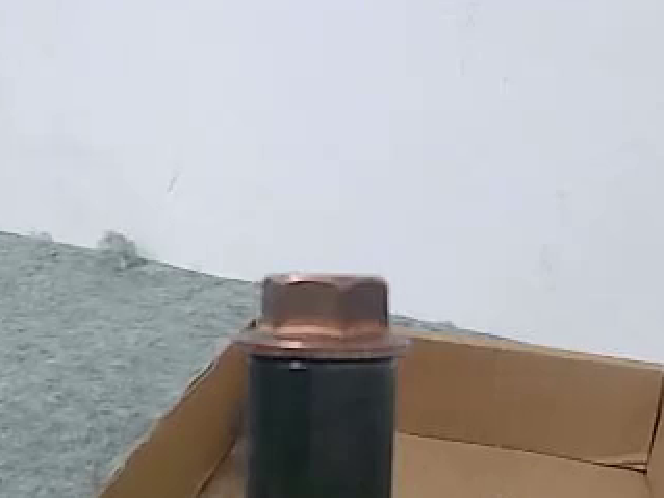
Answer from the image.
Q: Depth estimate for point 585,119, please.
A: ~44.2 centimetres.
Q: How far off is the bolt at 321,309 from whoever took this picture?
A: ~11.3 centimetres.
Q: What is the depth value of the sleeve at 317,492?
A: ~10.8 centimetres.
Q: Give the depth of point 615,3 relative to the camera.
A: ~42.4 centimetres.
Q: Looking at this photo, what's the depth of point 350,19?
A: ~47.3 centimetres.
